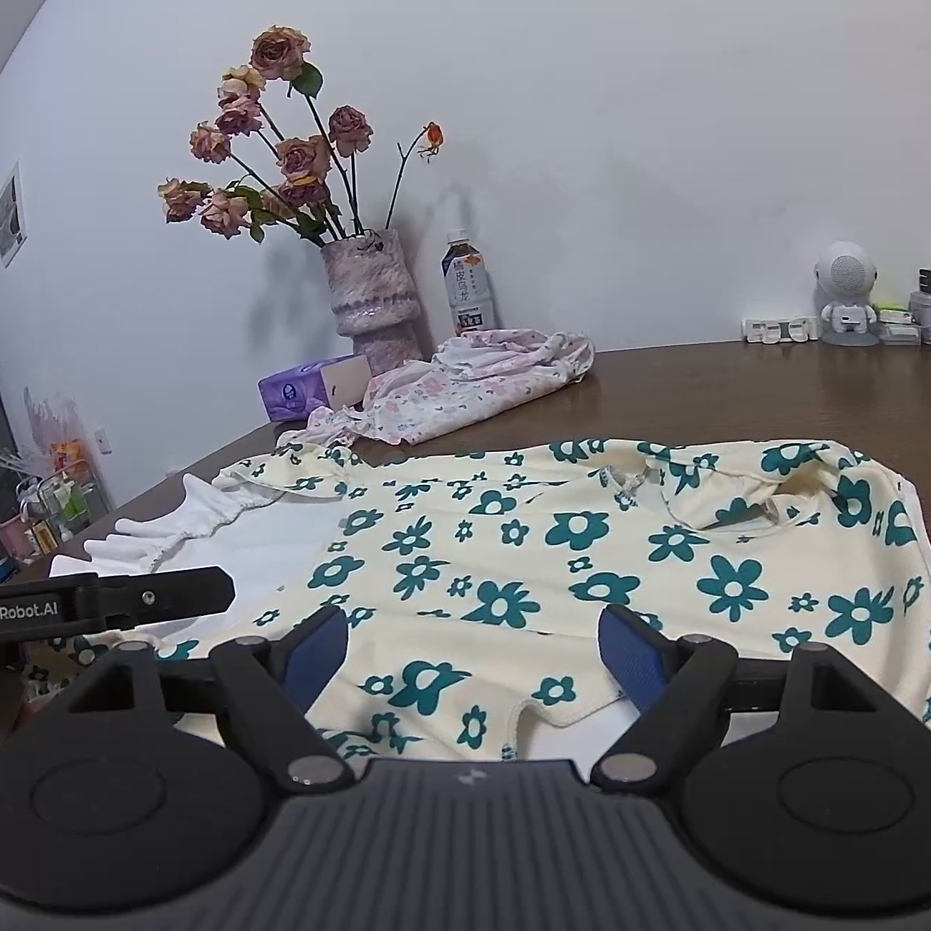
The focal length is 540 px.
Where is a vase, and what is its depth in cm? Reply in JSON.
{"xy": [369, 279], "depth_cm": 72.6}
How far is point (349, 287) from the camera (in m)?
0.73
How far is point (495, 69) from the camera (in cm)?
61.6
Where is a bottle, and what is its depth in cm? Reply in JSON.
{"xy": [465, 273], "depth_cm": 71.0}
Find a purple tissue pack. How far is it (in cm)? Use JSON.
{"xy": [330, 382], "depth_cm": 67.1}
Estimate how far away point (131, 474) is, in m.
1.46
